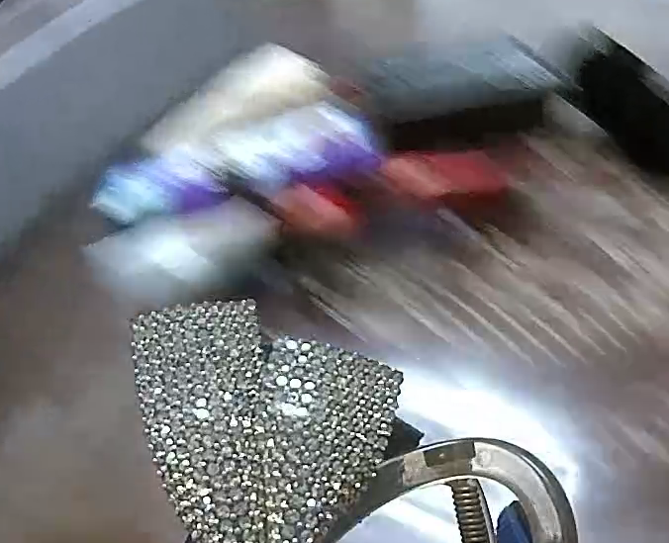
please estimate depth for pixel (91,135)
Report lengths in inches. About 16.2 in.
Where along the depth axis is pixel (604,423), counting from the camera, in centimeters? 20.8 cm.
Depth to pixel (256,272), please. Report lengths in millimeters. The camera is 298 mm from pixel (256,272).
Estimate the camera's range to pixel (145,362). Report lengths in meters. Pixel (145,362) sits about 0.118 m away.
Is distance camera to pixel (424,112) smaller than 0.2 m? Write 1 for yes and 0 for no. 0
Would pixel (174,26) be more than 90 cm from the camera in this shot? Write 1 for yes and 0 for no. 0
